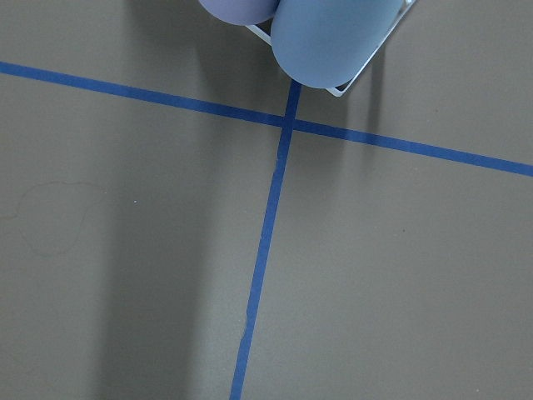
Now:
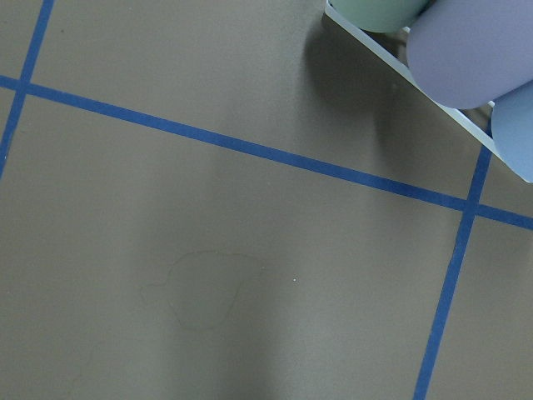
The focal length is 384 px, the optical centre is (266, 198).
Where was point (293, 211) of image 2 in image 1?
[129, 138]
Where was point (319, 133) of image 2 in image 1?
[147, 65]
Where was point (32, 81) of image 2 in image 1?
out of view
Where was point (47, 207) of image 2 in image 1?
out of view
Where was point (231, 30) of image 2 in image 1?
out of view
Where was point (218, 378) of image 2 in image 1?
[74, 297]
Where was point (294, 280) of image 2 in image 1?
[136, 201]
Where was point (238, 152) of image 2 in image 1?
[73, 88]
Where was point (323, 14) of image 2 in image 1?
out of view
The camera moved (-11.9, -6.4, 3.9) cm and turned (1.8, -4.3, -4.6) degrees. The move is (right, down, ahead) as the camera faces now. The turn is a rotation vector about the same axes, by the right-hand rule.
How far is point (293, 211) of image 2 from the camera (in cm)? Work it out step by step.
Match in image 1: (129, 138)
Lens distortion: small
With the camera's turn undone = (129, 138) rotated by (-1.8, 4.3, 4.6) degrees = (166, 142)
Parallax in x = 166 - 293 = -127 px
Pixels from centre = 166 - 266 = -100 px
Depth = (focal length * move right - pixels from centre * move ahead) / parallax = (384 * (-11.9) - (-100) * 3.9) / (-127) = (-4569.6 - (-390)) / (-127) = -4179.6 / (-127) = 32.9 cm
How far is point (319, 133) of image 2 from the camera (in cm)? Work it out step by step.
Match in image 1: (147, 65)
Lens distortion: small
With the camera's turn undone = (147, 65) rotated by (-1.8, 4.3, 4.6) degrees = (189, 73)
Parallax in x = 189 - 319 = -130 px
Pixels from centre = 189 - 266 = -77 px
Depth = (focal length * move right - pixels from centre * move ahead) / parallax = (384 * (-11.9) - (-77) * 3.9) / (-130) = (-4569.6 - (-300.3)) / (-130) = -4269.3 / (-130) = 32.8 cm
